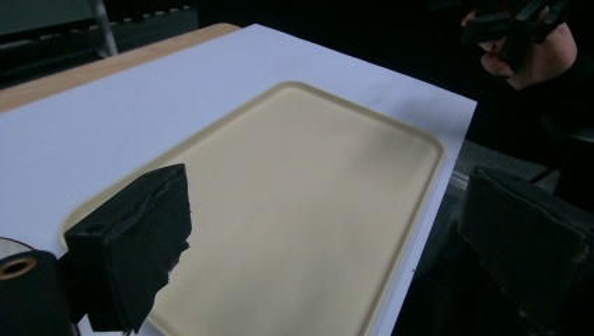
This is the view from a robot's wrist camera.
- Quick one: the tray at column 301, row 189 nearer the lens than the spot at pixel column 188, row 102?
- Yes
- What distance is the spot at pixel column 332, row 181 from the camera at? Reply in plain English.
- The spot at pixel column 332, row 181 lies at roughly 34.9 cm from the camera.
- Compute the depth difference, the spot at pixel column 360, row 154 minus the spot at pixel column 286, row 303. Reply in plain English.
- Behind the spot at pixel column 286, row 303, at a greater camera distance, sits the spot at pixel column 360, row 154, by 14.9 cm.
